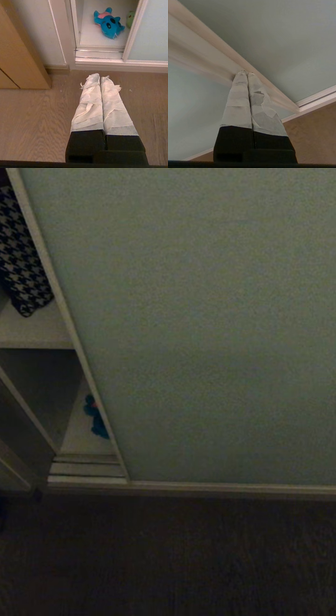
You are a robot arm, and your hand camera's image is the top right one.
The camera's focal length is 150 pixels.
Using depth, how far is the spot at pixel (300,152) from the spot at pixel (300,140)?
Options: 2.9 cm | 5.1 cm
5.1 cm
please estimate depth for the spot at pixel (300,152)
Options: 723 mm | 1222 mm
723 mm
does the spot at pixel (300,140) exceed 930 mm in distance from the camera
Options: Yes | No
No
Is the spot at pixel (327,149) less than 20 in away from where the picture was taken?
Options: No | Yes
No
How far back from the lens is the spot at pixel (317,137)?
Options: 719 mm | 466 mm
719 mm
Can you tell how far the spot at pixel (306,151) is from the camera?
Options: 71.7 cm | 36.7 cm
71.7 cm
